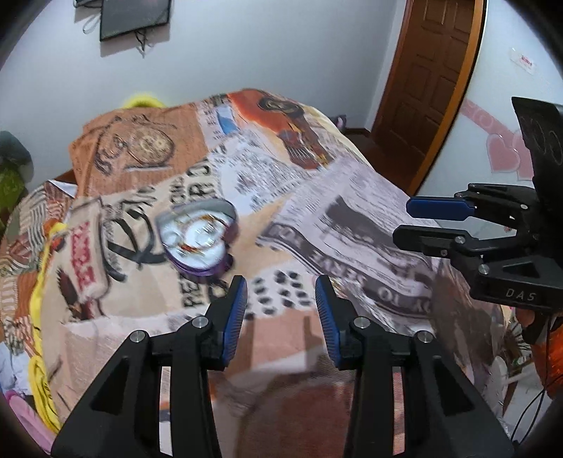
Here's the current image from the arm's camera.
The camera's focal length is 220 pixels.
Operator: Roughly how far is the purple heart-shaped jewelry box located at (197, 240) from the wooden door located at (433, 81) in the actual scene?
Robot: I'd say 201.5 centimetres.
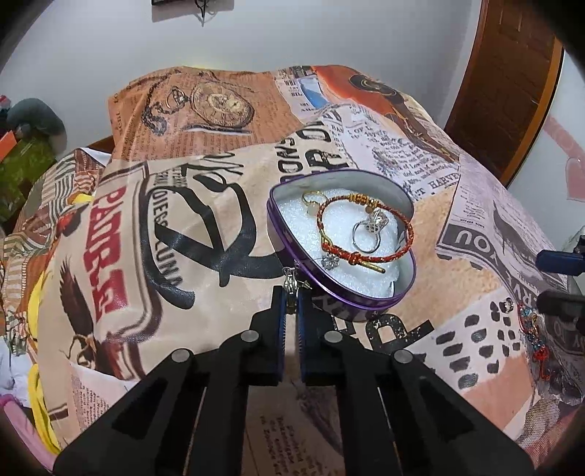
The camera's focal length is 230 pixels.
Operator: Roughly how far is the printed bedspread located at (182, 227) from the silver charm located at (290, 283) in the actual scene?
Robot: I'd say 8.1 centimetres.
